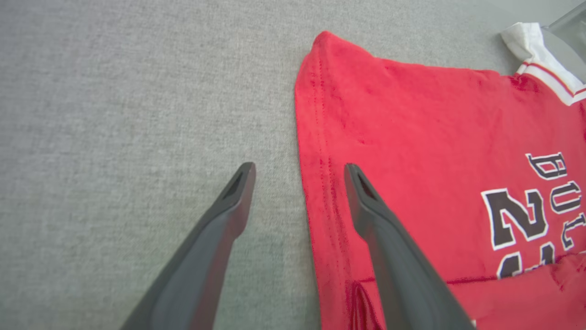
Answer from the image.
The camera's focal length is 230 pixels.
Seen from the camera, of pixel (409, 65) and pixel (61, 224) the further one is pixel (409, 65).
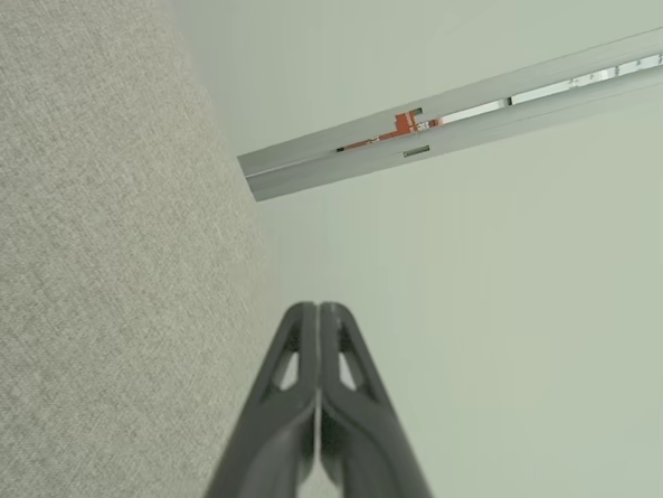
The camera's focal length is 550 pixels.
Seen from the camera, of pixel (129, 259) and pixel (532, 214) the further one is pixel (532, 214).
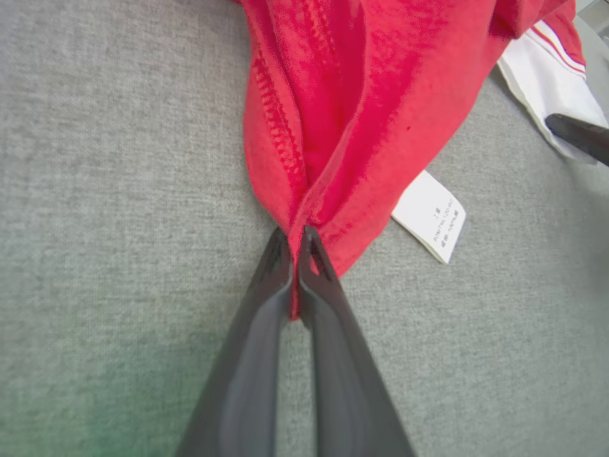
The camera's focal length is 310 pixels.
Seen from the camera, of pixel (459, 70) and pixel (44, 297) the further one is pixel (459, 70).
